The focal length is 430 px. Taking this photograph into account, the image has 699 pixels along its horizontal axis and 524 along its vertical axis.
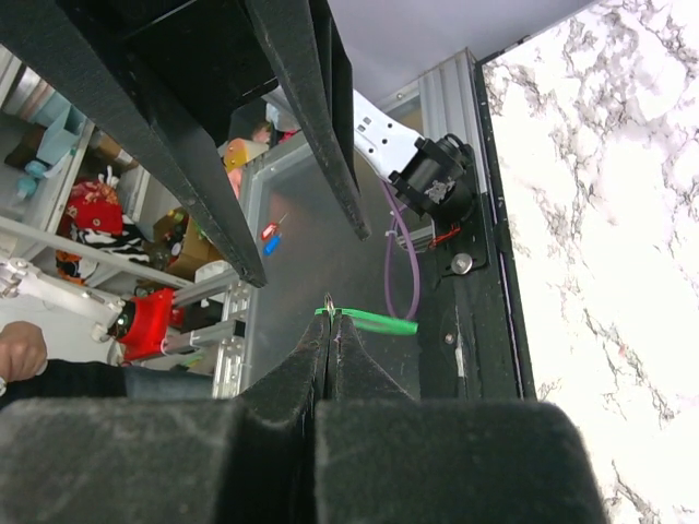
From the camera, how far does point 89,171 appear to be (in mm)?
2002

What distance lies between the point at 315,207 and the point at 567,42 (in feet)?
1.589

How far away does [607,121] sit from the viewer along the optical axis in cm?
51.6

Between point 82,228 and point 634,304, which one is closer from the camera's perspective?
point 634,304

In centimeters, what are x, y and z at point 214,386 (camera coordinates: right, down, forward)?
(-26.8, 23.9, 83.2)

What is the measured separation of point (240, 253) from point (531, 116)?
0.565 meters

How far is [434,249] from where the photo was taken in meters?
0.611

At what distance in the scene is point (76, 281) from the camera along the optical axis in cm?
202.7

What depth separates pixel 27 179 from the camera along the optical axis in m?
2.025

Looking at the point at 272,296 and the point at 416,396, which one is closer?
the point at 416,396

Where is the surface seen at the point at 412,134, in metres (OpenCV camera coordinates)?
(0.068, -0.148, 0.488)

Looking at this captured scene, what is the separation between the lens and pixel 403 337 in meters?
0.597

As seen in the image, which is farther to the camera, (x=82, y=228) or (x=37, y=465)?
(x=82, y=228)

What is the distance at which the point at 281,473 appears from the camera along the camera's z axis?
54 mm

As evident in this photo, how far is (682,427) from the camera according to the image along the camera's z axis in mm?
379

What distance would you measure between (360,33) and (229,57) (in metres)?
0.609

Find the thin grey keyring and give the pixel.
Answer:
(329, 307)

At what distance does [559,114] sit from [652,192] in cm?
16.7
